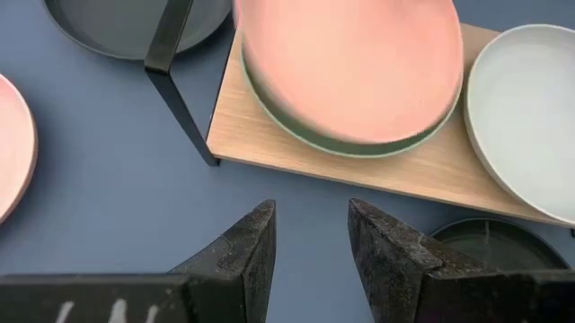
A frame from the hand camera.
1. If I push the pale pink plate at column 19, row 139 from its right side, will it move toward the centre or away from the centre of the photo?
away from the centre
2. If you cut the picture in two and binned the half without the part of the black plate at column 110, row 25, which half, right or left, did you bin?
right
